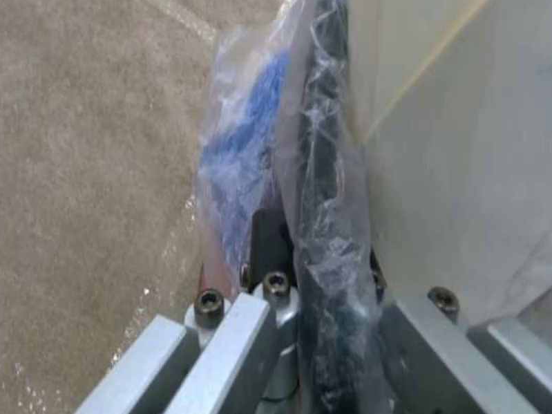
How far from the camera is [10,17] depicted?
1.764 feet

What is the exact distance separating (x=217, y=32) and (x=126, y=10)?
180mm

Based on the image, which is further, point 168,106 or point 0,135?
point 168,106

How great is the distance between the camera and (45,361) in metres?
0.371

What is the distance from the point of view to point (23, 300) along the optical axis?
38.7 cm

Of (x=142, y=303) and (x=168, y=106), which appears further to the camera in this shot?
(x=168, y=106)

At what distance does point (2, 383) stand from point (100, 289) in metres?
0.118

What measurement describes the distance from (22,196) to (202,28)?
1.360 ft

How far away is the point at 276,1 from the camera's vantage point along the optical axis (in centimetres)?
81.9

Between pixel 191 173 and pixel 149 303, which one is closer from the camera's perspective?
pixel 149 303

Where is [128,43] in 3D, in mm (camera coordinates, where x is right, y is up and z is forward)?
(-271, 225, 602)

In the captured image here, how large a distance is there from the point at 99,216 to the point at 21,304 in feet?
0.389

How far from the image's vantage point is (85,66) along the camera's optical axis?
1.805ft

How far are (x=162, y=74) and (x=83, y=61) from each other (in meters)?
0.127

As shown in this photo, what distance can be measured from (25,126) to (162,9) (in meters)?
0.320

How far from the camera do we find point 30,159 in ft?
1.496

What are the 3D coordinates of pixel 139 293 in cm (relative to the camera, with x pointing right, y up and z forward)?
(-17.9, -8.5, 43.7)

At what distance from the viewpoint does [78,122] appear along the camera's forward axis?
0.504 m

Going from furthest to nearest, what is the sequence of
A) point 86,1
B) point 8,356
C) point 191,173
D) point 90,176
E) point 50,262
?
1. point 86,1
2. point 191,173
3. point 90,176
4. point 50,262
5. point 8,356

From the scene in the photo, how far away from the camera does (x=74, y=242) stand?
0.434 m

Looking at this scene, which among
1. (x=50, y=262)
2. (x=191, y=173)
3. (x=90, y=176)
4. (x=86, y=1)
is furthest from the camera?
(x=86, y=1)

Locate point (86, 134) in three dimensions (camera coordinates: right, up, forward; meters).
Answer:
(-0.289, 0.084, 0.501)

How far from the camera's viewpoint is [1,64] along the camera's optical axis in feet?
1.633
